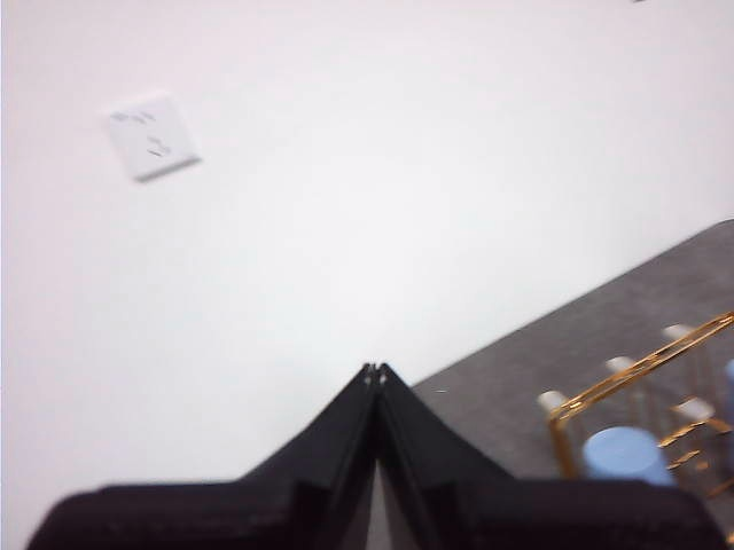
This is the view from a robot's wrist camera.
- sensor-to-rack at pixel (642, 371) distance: 49.5 cm
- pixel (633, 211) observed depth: 98.1 cm
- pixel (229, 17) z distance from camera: 68.0 cm
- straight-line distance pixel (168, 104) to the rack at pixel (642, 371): 64.1 cm
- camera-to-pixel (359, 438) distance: 10.0 cm
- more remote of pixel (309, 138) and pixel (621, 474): Pixel (309, 138)
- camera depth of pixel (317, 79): 73.3 cm
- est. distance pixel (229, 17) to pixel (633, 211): 76.7 cm
